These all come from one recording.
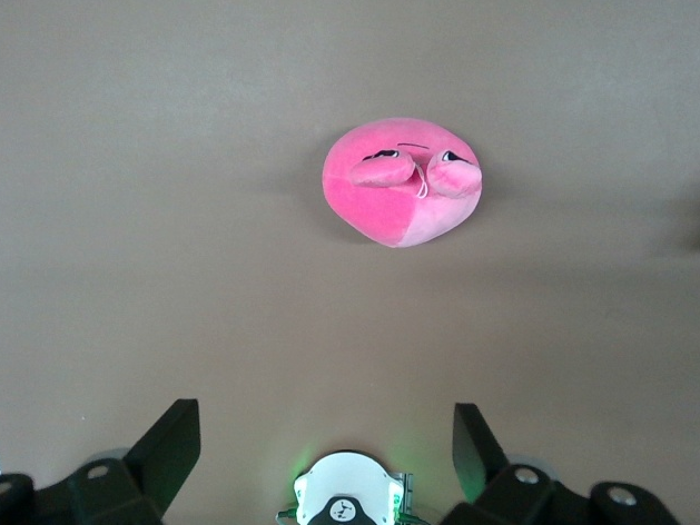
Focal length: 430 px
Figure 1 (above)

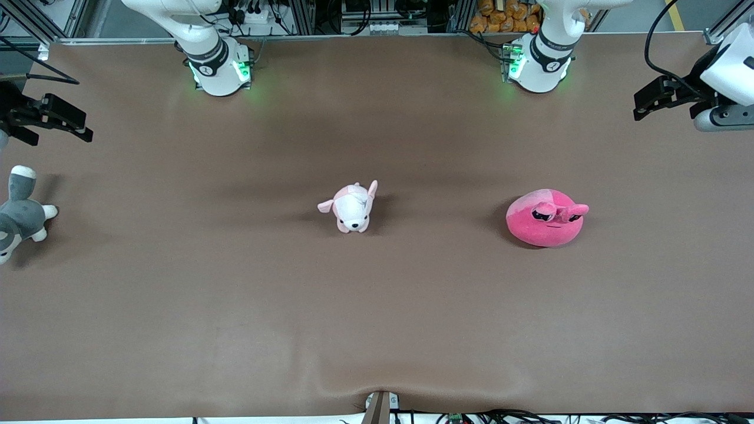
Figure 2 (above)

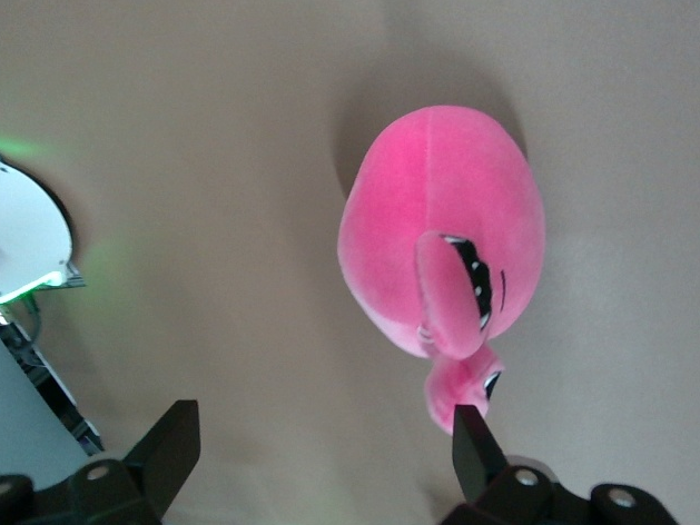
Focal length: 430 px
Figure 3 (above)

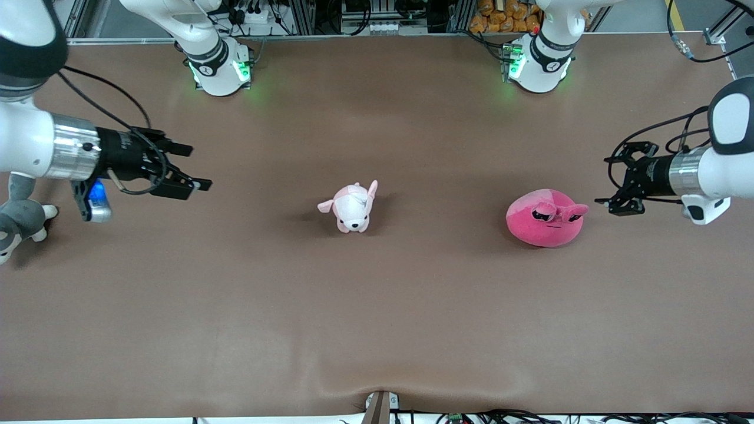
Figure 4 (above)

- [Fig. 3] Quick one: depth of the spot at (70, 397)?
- Maybe 29.2 in.
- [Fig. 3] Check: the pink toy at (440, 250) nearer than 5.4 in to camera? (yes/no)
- no
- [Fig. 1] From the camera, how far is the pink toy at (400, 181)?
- It's 16.1 in away.
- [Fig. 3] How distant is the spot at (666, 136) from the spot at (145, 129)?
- Close to 16.9 in.
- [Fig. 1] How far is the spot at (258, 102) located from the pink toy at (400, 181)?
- Close to 10.2 in.
